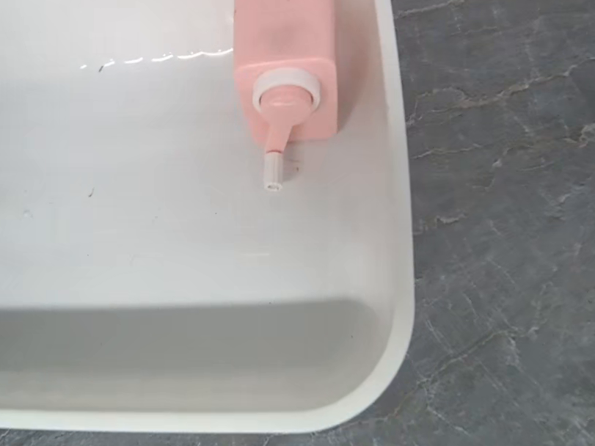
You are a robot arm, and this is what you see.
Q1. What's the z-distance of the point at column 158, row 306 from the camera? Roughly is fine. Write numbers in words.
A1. Two hundred ninety-three millimetres

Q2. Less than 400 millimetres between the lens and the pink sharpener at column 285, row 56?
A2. Yes

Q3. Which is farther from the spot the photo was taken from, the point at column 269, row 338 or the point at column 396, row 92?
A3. The point at column 269, row 338

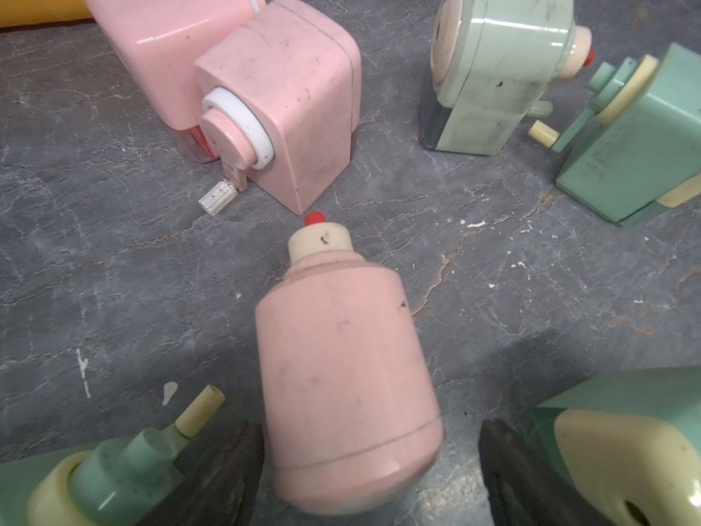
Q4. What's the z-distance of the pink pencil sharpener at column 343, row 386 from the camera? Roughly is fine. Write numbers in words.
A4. Eighty millimetres

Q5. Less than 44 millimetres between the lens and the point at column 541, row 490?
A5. No

